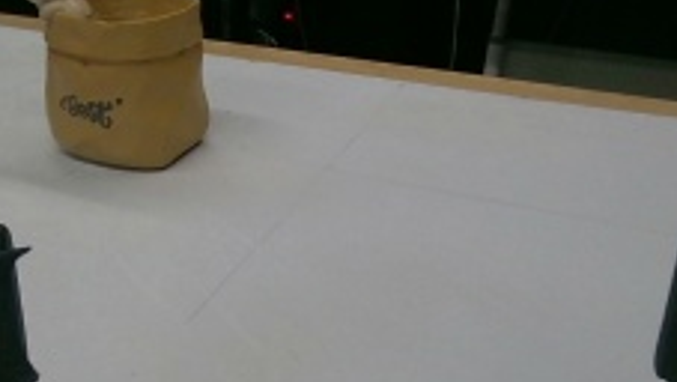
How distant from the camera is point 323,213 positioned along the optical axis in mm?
298

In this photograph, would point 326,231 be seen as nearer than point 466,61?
Yes

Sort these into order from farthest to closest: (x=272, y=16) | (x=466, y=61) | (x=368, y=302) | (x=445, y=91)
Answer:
1. (x=272, y=16)
2. (x=466, y=61)
3. (x=445, y=91)
4. (x=368, y=302)

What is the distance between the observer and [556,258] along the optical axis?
0.897 ft

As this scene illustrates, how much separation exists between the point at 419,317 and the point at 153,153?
0.165 m

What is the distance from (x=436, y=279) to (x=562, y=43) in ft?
5.269

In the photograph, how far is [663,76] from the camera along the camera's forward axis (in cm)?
166.5

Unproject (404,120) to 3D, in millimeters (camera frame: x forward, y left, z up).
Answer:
(401, -39, 42)

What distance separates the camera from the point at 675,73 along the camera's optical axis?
1652mm

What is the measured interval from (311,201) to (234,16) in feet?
5.664

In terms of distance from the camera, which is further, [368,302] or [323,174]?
[323,174]

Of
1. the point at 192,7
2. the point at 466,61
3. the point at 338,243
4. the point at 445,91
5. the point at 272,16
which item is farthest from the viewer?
the point at 272,16

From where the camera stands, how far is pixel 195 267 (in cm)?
25.6

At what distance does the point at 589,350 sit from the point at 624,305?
0.106ft

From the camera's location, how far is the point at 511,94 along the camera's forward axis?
0.486 meters

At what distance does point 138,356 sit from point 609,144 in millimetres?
287

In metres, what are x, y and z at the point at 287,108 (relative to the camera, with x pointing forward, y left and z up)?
(0.412, 0.033, 0.051)

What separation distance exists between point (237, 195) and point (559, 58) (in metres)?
1.578

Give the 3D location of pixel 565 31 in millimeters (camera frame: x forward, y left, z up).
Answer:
(1703, -565, 399)

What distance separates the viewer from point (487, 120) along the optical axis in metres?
0.404

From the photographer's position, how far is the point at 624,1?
5.376 ft

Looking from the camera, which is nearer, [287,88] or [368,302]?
[368,302]

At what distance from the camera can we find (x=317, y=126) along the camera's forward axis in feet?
1.271
